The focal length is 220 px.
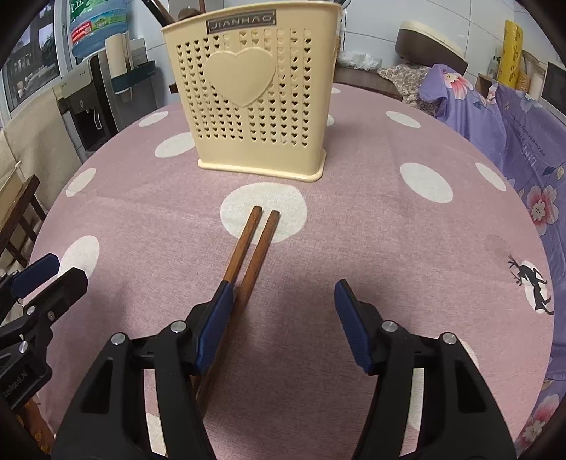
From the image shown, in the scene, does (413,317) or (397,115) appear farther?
(397,115)

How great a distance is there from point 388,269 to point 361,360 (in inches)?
3.35

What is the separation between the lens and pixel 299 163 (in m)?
0.19

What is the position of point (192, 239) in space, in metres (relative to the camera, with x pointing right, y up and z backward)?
(-0.070, -0.008, -0.156)

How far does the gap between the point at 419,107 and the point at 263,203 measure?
59.1 centimetres

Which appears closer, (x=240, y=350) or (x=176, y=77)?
(x=240, y=350)

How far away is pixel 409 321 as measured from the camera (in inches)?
4.43

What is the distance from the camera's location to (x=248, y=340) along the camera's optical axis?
0.11m

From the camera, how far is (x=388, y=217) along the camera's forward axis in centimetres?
16.8

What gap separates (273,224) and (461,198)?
214 mm

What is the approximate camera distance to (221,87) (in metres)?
0.14

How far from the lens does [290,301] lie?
12.5cm

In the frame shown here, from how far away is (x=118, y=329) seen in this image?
0.348ft

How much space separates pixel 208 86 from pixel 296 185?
4.58 inches

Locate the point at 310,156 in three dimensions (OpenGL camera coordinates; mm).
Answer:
(22, 62, -178)

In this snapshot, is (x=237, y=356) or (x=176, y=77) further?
(x=176, y=77)

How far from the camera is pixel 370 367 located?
0.198 ft

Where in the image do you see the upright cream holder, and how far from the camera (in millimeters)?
(255, 102), 146 millimeters
